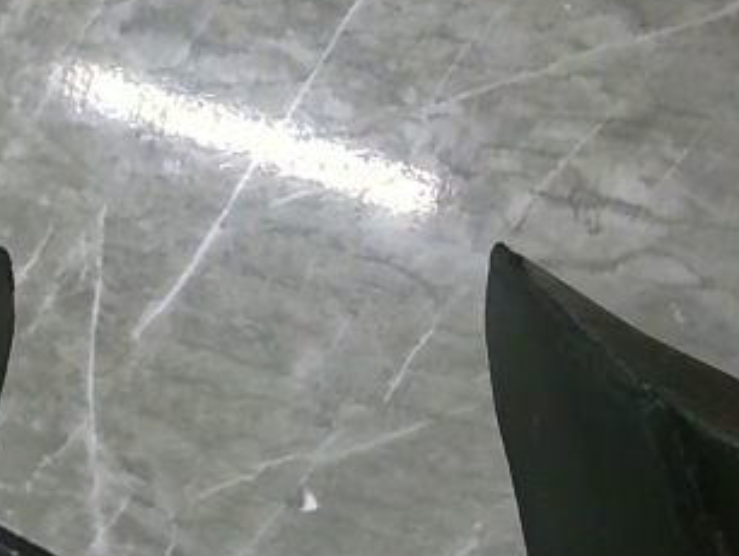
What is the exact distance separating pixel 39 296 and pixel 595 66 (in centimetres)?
21.3

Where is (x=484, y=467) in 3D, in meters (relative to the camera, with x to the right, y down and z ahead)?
(0.034, 0.057, 0.304)

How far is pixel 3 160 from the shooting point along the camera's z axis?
1.098 feet

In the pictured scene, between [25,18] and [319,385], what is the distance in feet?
0.533

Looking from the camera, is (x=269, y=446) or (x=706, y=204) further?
(x=269, y=446)

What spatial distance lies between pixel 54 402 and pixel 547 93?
8.51 inches

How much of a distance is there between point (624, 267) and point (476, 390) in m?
0.059

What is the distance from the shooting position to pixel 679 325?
0.272 metres

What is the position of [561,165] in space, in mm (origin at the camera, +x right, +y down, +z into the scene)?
(53, -32, 270)

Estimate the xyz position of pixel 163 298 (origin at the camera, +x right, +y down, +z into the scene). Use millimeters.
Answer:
(-72, 7, 327)

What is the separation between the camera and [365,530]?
0.325m

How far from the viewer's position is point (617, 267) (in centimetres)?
27.3

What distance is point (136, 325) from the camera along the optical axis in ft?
1.098

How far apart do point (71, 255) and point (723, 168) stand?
216mm

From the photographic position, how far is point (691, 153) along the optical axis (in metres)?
0.258

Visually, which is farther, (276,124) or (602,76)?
(276,124)

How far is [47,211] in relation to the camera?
1.097 ft

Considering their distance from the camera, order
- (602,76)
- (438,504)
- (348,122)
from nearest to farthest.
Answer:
(602,76), (348,122), (438,504)

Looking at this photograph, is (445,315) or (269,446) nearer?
(445,315)

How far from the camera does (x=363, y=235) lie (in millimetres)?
296

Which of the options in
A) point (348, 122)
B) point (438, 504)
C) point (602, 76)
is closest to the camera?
point (602, 76)

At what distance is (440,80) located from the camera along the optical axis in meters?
0.274

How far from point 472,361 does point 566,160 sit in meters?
0.068
